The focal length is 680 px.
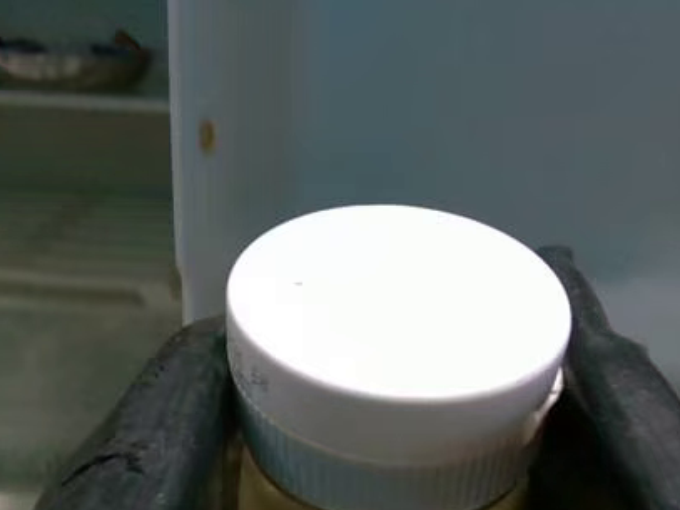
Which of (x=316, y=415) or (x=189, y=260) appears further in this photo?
(x=189, y=260)

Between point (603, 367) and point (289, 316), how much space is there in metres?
0.033

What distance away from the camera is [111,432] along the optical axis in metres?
0.063

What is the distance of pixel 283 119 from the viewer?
1.032 ft

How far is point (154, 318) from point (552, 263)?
51.5 cm

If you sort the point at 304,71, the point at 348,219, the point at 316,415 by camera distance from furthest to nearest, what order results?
the point at 304,71
the point at 348,219
the point at 316,415

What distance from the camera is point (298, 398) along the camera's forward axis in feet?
0.208

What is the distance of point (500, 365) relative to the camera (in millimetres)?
63

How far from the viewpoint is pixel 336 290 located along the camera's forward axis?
7.4 cm

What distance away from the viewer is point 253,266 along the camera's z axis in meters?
0.078

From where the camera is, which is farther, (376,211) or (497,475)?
(376,211)

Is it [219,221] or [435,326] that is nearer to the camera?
[435,326]

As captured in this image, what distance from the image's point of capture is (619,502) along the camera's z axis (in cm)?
6.0

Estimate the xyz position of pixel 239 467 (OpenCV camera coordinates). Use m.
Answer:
(-0.012, 0.024, 0.076)

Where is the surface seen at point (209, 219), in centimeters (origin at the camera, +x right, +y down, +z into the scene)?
(-6.1, -1.6, 31.3)

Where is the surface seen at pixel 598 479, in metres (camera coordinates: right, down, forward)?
(0.025, 0.021, 0.063)

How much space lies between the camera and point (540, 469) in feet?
0.252

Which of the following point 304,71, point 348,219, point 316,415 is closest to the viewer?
point 316,415

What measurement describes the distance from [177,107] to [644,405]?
0.851 feet

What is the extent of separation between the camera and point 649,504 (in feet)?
0.186

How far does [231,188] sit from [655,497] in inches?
10.72
